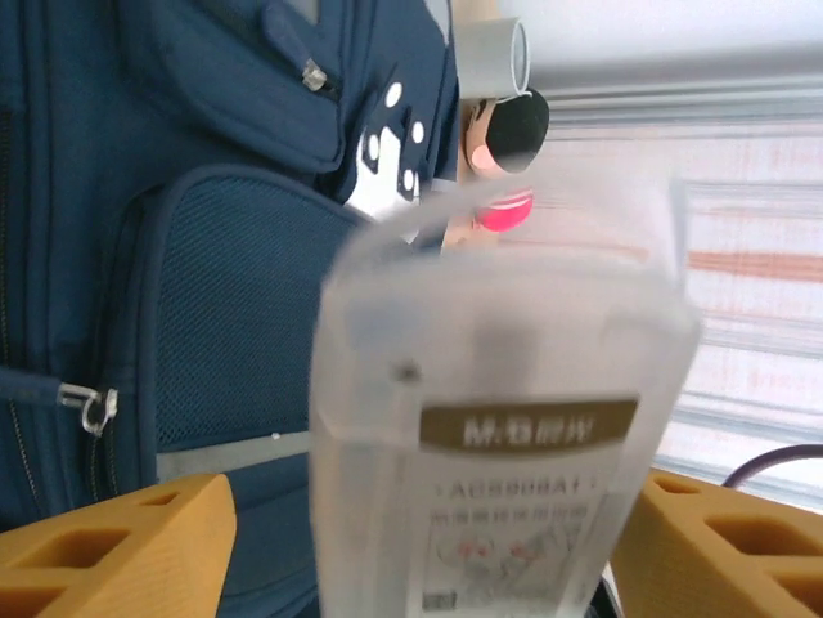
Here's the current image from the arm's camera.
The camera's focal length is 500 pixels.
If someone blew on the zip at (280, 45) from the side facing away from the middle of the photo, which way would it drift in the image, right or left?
right
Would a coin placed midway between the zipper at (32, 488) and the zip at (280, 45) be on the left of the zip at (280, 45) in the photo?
yes
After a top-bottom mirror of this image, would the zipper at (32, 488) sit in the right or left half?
left
